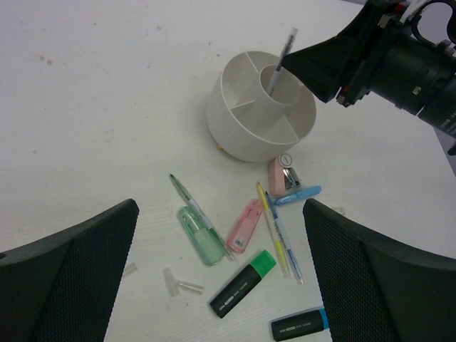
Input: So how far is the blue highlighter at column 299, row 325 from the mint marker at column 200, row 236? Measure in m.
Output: approx. 0.179 metres
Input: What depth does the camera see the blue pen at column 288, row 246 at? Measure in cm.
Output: approx. 41.7 centimetres
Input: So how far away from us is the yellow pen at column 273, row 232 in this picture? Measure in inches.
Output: approx. 16.4 inches
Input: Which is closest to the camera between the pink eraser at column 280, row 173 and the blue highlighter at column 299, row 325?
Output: the blue highlighter
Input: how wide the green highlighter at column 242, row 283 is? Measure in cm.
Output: approx. 2.7 centimetres
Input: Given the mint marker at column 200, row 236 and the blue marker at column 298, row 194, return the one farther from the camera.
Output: the blue marker
